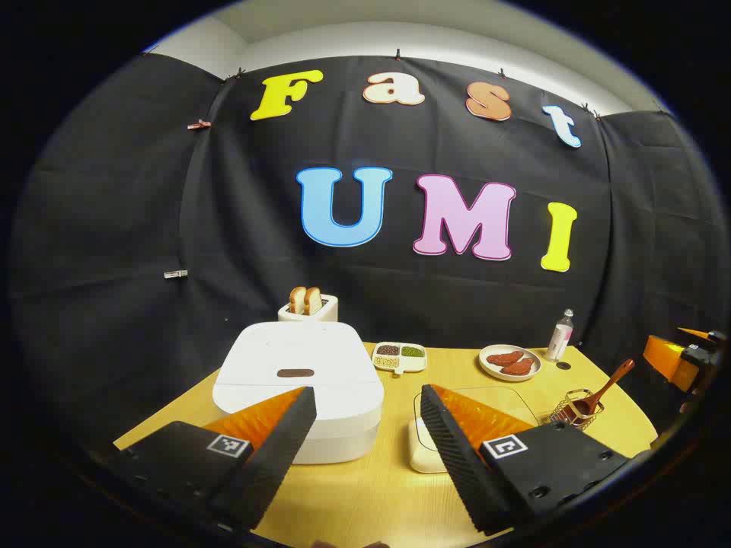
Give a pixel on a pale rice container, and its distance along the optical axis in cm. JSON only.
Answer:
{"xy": [420, 447], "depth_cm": 29.2}

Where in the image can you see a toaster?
[317, 315]

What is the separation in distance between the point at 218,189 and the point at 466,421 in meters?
1.018

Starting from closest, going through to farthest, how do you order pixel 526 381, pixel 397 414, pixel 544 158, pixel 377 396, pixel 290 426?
pixel 290 426
pixel 377 396
pixel 397 414
pixel 526 381
pixel 544 158

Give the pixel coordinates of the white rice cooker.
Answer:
(300,358)

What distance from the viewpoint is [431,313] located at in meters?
0.785

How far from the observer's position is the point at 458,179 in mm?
712

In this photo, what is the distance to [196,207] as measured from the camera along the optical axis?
2.465ft

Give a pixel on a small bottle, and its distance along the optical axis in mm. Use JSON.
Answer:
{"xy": [560, 334], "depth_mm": 543}

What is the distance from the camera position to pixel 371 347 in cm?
71.6

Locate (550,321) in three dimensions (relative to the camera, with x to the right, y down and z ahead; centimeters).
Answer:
(68.1, 19.5, 68.8)

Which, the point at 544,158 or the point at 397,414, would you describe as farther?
the point at 544,158

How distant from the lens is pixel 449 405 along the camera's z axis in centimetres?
10.9

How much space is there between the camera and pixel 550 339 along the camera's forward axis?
692 mm

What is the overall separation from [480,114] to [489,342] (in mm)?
970

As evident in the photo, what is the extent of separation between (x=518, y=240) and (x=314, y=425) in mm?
819

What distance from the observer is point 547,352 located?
593mm

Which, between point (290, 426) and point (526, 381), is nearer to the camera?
point (290, 426)

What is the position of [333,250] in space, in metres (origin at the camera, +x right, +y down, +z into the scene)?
(-0.105, -0.088, 0.801)

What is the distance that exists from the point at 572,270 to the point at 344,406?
92.2 centimetres

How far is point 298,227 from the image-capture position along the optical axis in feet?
2.633
